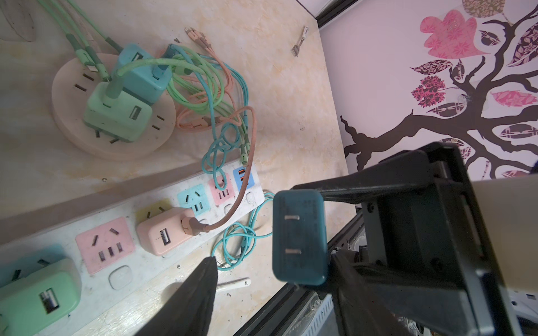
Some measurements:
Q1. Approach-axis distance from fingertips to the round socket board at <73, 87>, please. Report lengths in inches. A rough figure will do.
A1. Roughly 5 in.

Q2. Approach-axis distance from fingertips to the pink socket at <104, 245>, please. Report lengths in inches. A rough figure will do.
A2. Roughly 2 in.

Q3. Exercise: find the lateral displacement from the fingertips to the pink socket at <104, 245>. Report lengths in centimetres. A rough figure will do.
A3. Left: 15 cm.

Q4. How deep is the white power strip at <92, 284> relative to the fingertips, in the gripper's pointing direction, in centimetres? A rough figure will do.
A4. Roughly 4 cm.

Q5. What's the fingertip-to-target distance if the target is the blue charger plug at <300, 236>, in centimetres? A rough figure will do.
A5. Roughly 2 cm.

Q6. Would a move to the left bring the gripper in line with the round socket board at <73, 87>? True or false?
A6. True.

